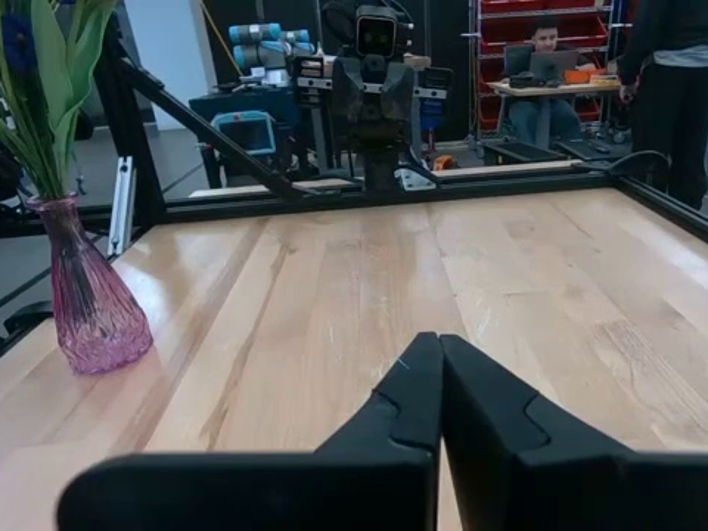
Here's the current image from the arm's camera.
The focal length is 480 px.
**I need to know which is nearer the camera, the spot at <478, 96> or the spot at <398, 415>.**
the spot at <398, 415>

**Depth to the spot at <279, 149>, please.**
approximately 101.8 in

**depth from camera for the spot at <11, 27>**
approximately 12.3 in

**Give the depth of the spot at <491, 123> relative to the camera.**
approximately 151.7 in

**Camera-to-spot at <242, 261> range?**
approximately 23.5 in

**How much distance separates the camera from the spot at <388, 83>?**
approximately 20.1 in

**For the log: distance between the spot at <242, 261> and the spot at <491, 123>?**
approximately 145.3 in

